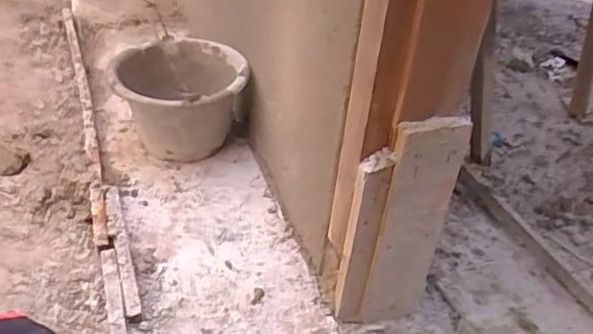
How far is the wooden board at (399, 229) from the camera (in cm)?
73.4
